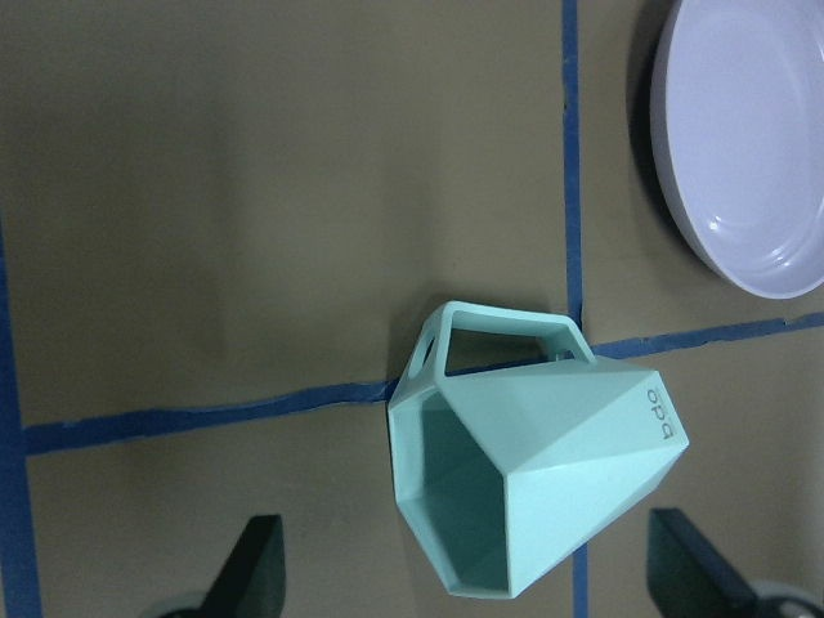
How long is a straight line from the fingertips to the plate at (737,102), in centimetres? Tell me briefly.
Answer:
roughly 30.5 cm
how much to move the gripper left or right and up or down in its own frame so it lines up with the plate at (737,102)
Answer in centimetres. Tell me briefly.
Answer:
You'd move 16.9 cm to the right and 15.5 cm up.
